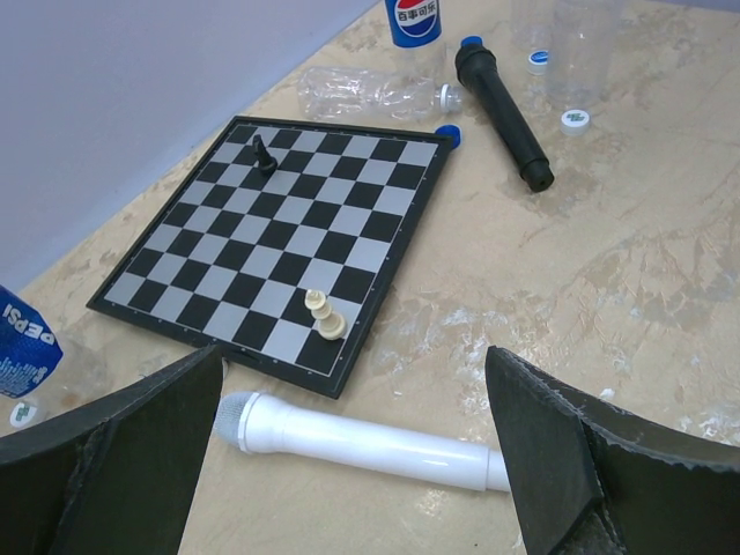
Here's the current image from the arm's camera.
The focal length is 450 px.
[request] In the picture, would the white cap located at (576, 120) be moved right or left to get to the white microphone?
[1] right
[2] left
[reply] [2]
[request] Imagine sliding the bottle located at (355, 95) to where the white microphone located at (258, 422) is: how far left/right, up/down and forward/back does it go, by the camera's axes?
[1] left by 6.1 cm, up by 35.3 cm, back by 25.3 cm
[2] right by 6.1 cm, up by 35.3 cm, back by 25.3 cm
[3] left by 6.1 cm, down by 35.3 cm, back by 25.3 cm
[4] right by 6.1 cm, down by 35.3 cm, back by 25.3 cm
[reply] [3]
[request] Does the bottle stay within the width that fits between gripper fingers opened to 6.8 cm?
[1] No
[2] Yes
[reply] [2]
